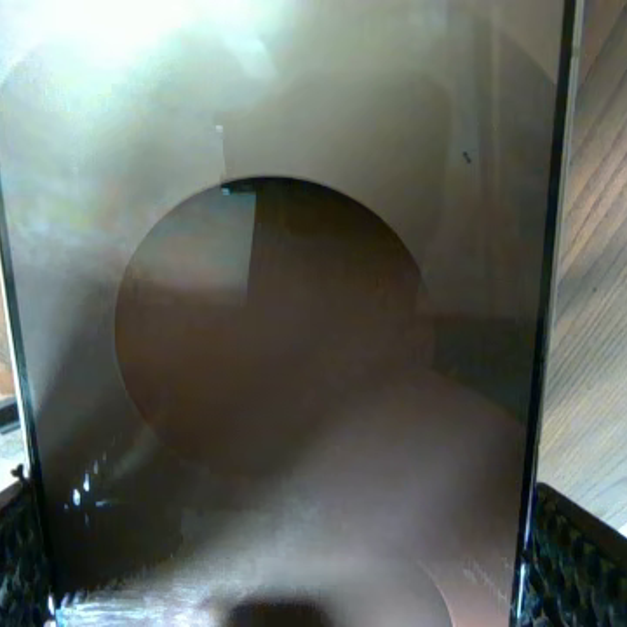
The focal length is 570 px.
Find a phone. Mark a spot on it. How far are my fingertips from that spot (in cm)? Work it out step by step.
Where the fingertips would meet: at (291, 515), depth ≈ 9.5 cm
Phone: at (276, 162), depth ≈ 7.6 cm
Forward = object depth − fingertip depth = 7.6 − 9.5 = -1.9 cm
Right of the fingertips ≈ -0.2 cm
Down from the fingertips ≈ -5.4 cm
Straight-line distance = √(forward² + right² + down²) = √((-1.9)² + (-0.2)² + (-5.4)²) = 5.7 cm
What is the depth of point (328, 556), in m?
0.090
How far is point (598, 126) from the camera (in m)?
0.208
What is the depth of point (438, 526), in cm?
8.9
